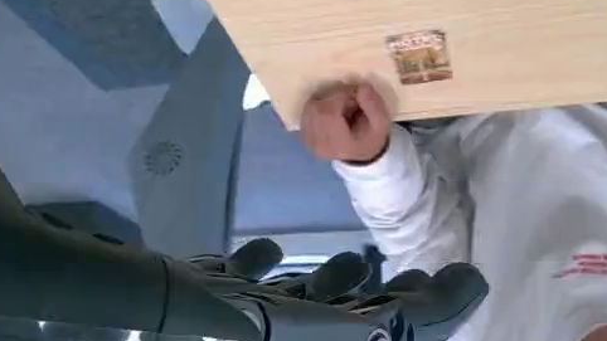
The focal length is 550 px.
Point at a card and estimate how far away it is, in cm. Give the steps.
Pixel: (418, 54)
Opposite edges: (392, 62), (447, 52)
Size in the image = √((447 - 392)² + (62 - 52)²) = 56 px
Physical size ≈ 5.4 cm
Distance = focal length × physical size / size in the image = 550 × 5.4 / 56 = 53.0 cm
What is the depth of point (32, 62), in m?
1.80
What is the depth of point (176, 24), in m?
1.57
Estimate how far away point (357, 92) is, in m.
0.57
